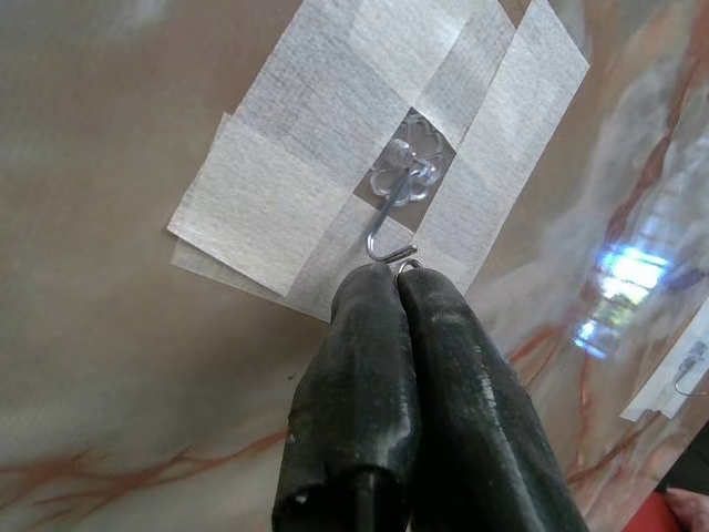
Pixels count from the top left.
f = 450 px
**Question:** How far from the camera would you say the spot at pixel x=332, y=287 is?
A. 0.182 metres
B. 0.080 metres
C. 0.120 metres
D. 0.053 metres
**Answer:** C.

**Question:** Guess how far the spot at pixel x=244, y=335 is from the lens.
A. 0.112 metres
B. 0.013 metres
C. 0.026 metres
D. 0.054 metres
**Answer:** A.

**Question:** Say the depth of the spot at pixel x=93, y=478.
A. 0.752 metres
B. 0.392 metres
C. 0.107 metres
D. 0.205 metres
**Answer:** C.

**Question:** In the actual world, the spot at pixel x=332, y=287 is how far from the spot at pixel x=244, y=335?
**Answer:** 0.026 metres

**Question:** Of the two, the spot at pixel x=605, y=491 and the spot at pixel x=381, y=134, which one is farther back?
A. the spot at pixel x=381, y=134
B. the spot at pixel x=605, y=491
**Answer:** B.

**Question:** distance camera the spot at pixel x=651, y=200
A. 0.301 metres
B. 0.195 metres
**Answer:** B.

